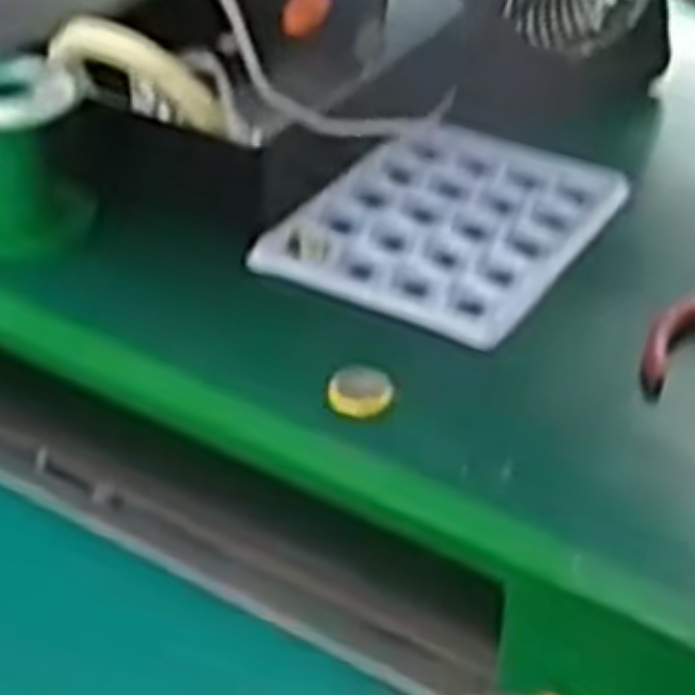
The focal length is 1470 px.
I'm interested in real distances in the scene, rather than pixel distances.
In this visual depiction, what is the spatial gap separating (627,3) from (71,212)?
322 millimetres

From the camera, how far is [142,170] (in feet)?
2.242

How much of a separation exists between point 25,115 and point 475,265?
212mm

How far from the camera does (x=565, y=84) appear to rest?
31.37 inches

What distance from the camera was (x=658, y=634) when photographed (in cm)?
50.4

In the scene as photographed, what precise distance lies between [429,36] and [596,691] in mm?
391

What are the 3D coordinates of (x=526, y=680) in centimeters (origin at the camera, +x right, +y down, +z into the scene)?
(6.5, 12.0, 54.3)

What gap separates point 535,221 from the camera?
69.5 cm

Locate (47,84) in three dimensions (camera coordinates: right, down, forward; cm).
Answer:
(-13.4, -11.8, 66.4)

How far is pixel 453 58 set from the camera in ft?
2.574

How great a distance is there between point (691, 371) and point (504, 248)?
11.4 cm

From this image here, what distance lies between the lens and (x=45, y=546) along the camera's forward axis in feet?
2.864

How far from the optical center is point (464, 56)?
78.4 cm

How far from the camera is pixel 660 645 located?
504 millimetres

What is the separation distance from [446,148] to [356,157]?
0.052 m

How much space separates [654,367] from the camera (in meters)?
0.603

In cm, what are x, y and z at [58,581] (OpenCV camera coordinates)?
(-16.3, 13.1, 86.4)

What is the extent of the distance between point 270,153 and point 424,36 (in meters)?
0.170
